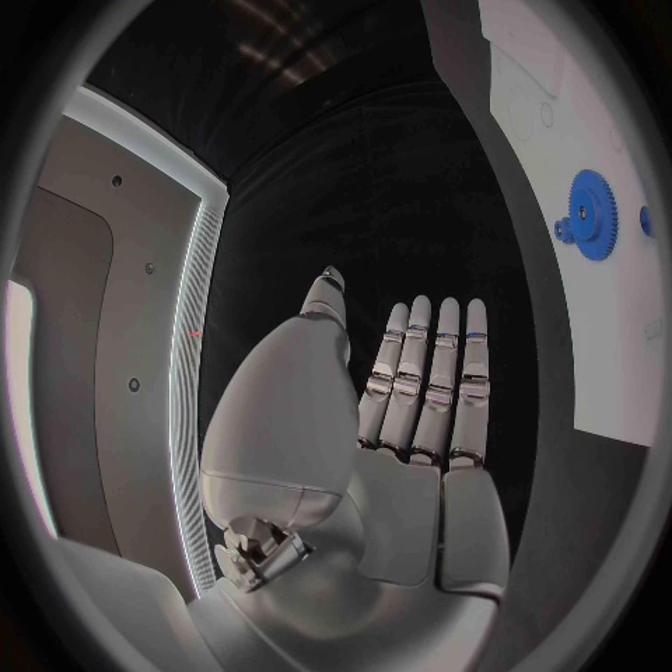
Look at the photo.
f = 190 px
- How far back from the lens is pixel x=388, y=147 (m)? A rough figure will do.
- The depth is 0.58 m.
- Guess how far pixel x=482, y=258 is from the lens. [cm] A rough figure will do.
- I'd say 41 cm.
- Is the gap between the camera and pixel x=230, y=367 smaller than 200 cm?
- yes
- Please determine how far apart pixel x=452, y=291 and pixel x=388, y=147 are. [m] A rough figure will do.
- Straight line: 0.51 m.
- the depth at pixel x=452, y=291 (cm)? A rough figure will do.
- Pixel x=452, y=291 sits about 45 cm away.
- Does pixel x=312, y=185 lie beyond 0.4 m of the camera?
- yes
